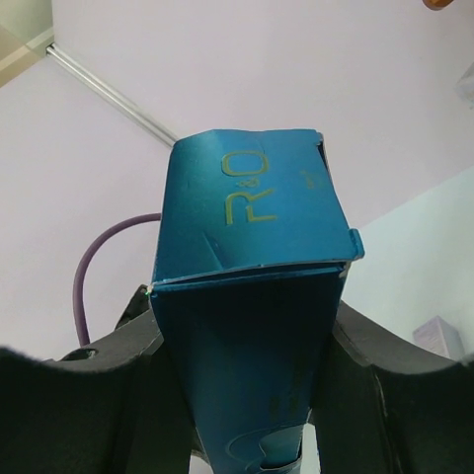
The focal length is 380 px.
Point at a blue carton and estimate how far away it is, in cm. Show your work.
Location: (258, 244)
Edges: (152, 285), (336, 311)
Size in pixels = √((336 - 152)² + (311 - 285)²) = 186 px
True size ≈ 3.9 cm
Distance = focal length × true size / size in pixels = 380 × 3.9 / 186 = 8.0 cm
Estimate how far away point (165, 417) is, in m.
0.07
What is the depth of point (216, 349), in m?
0.08
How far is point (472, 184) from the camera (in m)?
0.68
